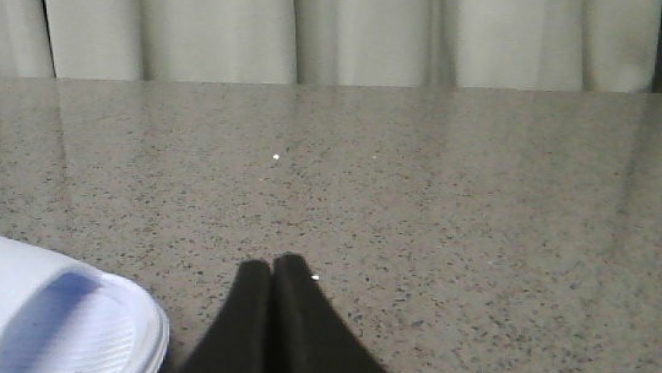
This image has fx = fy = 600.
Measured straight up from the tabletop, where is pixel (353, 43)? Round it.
Around 4 cm
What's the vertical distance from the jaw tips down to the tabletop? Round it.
Around 10 cm
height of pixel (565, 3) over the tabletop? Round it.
Around 9 cm
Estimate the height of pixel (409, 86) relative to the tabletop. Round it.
Around 0 cm
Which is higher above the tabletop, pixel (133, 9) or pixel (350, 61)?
Pixel (133, 9)
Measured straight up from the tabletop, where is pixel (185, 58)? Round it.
Around 2 cm
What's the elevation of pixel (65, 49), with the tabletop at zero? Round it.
Around 3 cm
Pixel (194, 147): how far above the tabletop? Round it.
Around 0 cm
